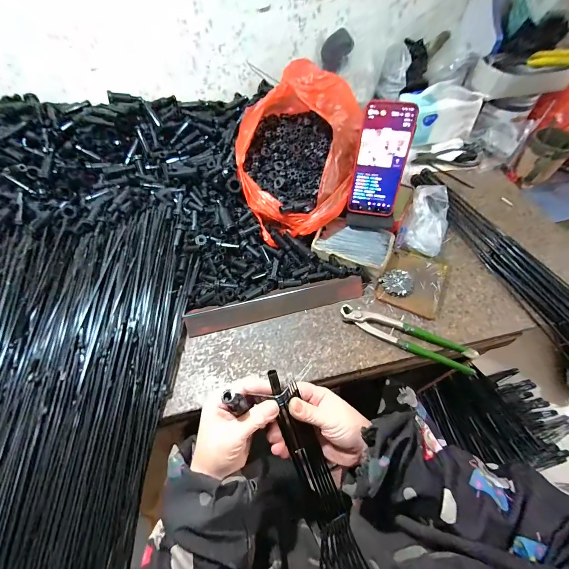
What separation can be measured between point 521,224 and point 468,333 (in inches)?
10.81

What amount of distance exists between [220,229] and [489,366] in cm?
117.8

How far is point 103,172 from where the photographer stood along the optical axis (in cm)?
57.2

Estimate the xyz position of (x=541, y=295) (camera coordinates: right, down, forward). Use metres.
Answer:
(0.412, 0.018, 0.453)

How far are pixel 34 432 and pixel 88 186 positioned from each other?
46.0cm

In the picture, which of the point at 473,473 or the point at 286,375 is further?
the point at 286,375

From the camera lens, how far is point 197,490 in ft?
0.876

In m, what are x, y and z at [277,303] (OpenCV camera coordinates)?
(-0.012, 0.032, 0.470)

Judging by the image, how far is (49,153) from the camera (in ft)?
1.845

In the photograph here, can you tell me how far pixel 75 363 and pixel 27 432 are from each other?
3.66 inches

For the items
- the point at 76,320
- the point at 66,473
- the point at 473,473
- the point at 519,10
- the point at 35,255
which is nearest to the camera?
the point at 473,473

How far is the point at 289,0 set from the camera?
0.561m

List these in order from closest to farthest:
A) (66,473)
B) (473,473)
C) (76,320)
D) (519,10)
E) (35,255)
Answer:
(473,473), (66,473), (76,320), (35,255), (519,10)

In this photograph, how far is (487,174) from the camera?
2.134 ft

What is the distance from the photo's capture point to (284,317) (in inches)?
18.19

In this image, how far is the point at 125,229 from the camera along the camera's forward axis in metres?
0.501

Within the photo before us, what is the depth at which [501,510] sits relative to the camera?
10.35 inches

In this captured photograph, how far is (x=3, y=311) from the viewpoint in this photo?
0.433 meters

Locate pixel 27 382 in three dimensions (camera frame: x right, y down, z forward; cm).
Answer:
(-35.3, 13.5, 38.8)

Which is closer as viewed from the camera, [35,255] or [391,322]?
[391,322]

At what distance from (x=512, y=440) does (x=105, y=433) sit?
1.204m

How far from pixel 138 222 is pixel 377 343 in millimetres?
457

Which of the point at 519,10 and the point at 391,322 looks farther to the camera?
the point at 519,10
